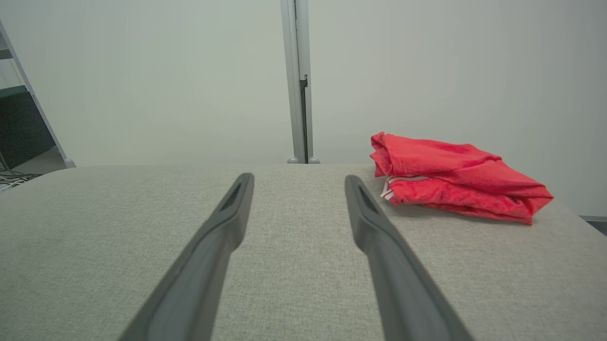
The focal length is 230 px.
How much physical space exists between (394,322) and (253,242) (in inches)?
9.06

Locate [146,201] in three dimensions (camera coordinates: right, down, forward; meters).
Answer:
(-0.250, 0.055, 0.367)

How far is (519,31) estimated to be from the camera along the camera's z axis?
21.00 inches

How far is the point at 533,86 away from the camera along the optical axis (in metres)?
0.582

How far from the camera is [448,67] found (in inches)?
23.55

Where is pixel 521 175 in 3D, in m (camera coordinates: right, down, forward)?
(0.282, 0.012, 0.287)

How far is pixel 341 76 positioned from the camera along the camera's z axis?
64.9 centimetres

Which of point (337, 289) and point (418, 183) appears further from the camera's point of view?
point (418, 183)

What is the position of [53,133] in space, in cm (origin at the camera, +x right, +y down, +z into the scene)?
(-101.7, -13.3, 90.2)

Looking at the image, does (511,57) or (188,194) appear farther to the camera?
(511,57)

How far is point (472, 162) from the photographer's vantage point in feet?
0.982

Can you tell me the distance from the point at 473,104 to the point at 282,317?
2.366ft

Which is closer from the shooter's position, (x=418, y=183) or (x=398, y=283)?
(x=398, y=283)

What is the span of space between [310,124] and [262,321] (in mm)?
602

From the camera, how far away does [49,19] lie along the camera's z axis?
2.264 ft

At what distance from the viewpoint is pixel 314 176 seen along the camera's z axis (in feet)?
1.359

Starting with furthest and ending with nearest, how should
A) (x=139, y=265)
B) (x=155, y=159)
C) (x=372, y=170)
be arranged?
1. (x=155, y=159)
2. (x=372, y=170)
3. (x=139, y=265)

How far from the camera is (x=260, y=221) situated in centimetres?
30.2

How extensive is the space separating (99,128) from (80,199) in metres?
0.637

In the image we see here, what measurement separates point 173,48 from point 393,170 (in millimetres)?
729

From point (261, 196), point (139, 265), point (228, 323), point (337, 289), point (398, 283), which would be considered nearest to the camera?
point (398, 283)

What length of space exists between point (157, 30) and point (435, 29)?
2.503ft

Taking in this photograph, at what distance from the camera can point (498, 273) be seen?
218mm
